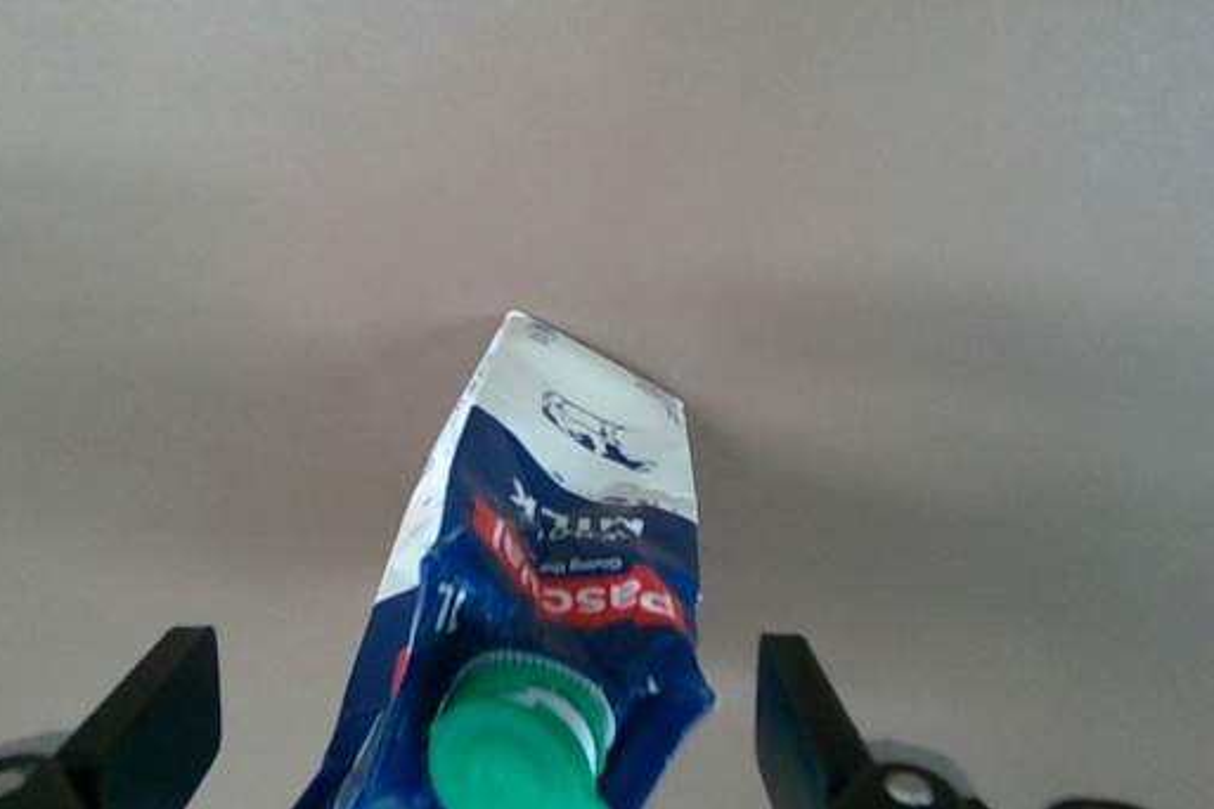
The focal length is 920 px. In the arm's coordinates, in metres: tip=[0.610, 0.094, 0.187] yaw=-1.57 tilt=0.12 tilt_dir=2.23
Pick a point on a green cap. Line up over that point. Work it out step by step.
Green cap: at (521, 734)
Where the gripper would land: (497, 656)
Offset right in the image ~ 0.006 m
Offset up in the image ~ -0.008 m
Image right, in the arm's axes = (cos(yaw), sin(yaw)) = (cos(-1.57), sin(-1.57)) = (0.001, -1.000)
Image up, in the arm's axes = (-sin(yaw), cos(yaw)) = (1.000, 0.001)
Move = offset right * image right + offset up * image up = 0.006 * (0.001, -1.000) + (-0.008) * (1.000, 0.001) = (-0.008, -0.006) m
Goal = tip + move = (0.610, 0.094) + (-0.008, -0.006) = (0.602, 0.088) m
Length of the move = sqrt((-0.008)**2 + (-0.006)**2) = 0.010 m
Lined up already (within 0.02 m)? 0.010 < 0.02, so yes
